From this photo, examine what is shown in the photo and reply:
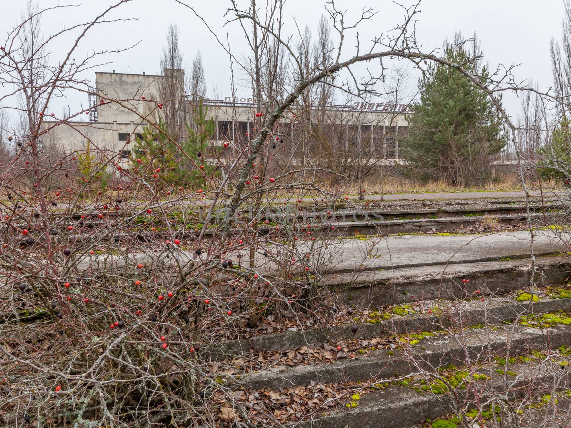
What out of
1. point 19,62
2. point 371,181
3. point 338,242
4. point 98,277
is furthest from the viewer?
point 371,181

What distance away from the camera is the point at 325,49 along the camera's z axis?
18778 millimetres

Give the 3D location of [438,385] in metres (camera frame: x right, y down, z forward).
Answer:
(1.13, 1.27, 3.03)

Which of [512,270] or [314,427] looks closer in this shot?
[314,427]

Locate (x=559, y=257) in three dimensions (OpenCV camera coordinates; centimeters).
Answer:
(343, 54, 512)

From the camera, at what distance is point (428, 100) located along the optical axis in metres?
17.6

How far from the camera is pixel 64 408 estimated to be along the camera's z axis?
2.36m

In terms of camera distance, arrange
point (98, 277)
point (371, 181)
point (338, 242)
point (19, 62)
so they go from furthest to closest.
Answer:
1. point (371, 181)
2. point (338, 242)
3. point (98, 277)
4. point (19, 62)

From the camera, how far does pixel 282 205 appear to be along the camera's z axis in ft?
20.1

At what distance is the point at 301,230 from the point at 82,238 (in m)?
2.10

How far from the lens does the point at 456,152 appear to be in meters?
17.4

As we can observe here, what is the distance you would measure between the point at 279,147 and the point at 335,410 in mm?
2376

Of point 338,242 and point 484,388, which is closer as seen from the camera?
point 484,388

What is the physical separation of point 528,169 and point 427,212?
5560mm

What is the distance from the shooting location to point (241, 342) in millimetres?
3375

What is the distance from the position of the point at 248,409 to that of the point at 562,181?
6153mm

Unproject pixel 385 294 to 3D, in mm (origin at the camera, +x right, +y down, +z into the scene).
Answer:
(1000, 806, 4123)

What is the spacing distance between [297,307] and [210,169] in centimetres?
612

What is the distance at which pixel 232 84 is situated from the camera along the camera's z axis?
3.55 metres

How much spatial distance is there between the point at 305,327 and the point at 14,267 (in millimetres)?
2259

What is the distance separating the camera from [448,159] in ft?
60.0

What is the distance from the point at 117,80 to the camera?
29.8 m
